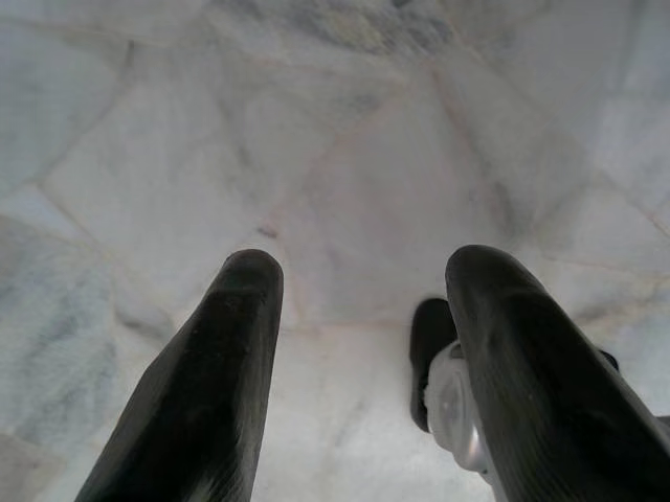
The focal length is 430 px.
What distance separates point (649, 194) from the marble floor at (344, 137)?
45.7 cm
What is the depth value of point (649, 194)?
61.9 cm
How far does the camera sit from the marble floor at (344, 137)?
62.6 cm
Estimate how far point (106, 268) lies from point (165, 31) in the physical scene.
37.1 cm
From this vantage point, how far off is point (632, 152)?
62.2 cm
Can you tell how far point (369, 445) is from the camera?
61.5 cm
